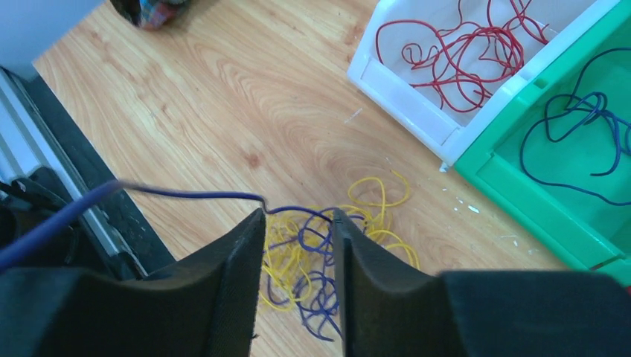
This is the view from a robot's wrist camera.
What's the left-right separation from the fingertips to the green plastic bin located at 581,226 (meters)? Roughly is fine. 0.17 meters to the right
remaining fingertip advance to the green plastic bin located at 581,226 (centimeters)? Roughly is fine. approximately 2 centimeters
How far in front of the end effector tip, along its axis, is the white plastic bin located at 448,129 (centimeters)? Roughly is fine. approximately 10 centimeters
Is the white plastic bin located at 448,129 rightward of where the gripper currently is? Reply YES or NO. YES
